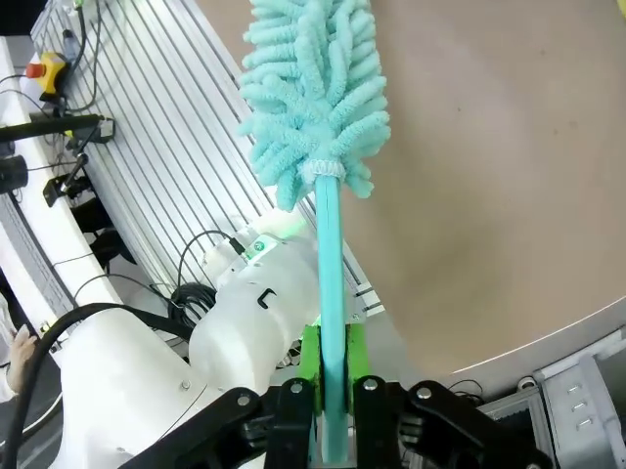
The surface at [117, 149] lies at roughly 0.642 m from the camera.
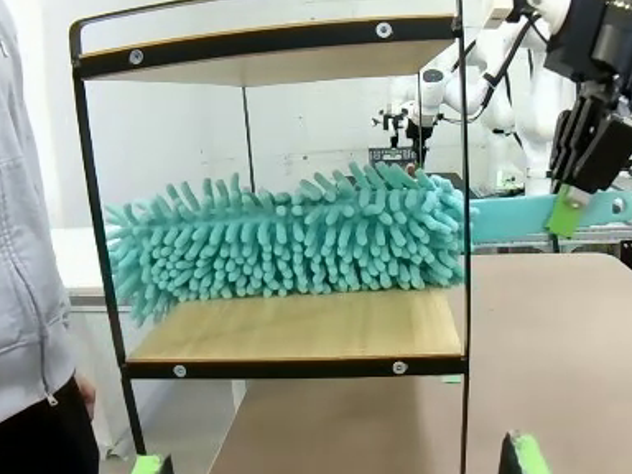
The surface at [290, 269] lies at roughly 0.427 m from the camera.
